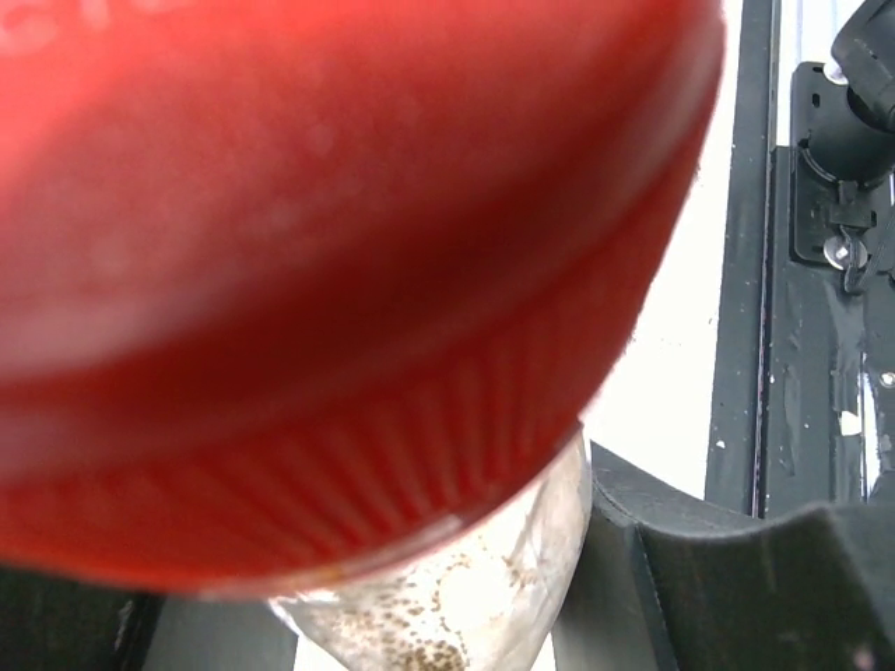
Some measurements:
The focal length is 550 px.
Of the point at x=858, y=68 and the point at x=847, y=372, the point at x=858, y=68 is higher.
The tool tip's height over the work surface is 0.230 m.
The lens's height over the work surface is 0.376 m.
